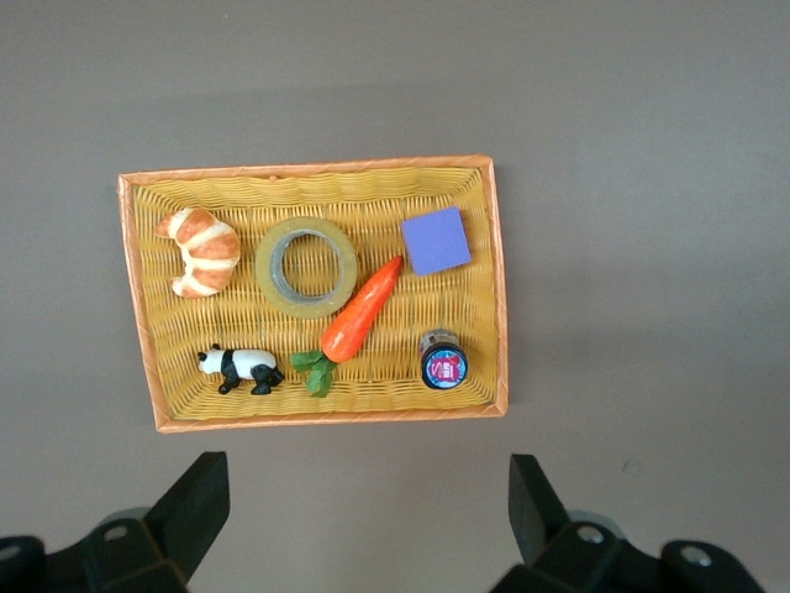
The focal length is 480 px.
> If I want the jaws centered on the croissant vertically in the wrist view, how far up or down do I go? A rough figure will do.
Up by 96mm.
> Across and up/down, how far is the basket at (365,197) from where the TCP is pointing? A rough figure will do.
Left by 28mm / up by 148mm.
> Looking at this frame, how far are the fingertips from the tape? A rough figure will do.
Approx. 380mm.
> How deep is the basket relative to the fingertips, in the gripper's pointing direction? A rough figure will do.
Approx. 399mm.
